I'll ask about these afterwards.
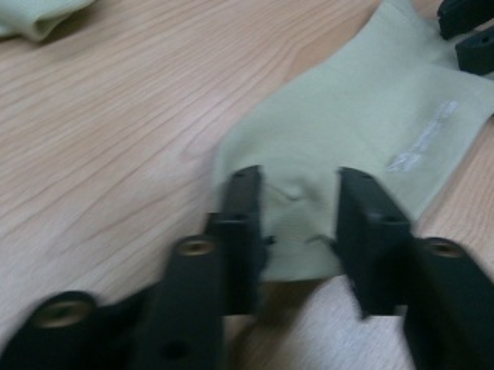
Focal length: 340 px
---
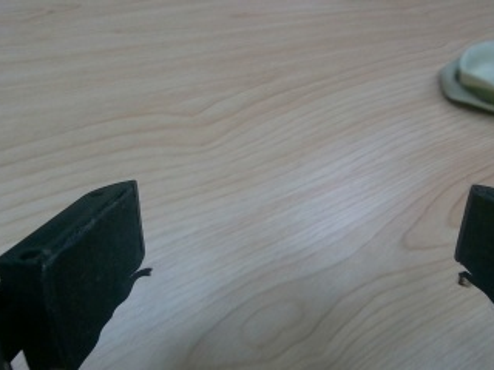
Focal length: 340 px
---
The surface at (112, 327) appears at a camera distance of 115 mm.
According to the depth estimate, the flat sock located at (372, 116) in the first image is 133 mm from the camera.
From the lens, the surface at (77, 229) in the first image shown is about 101 mm away.
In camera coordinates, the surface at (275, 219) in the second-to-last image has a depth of 96 mm.
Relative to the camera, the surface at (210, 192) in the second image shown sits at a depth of 154 mm.
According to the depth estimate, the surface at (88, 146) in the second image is 169 mm from the camera.
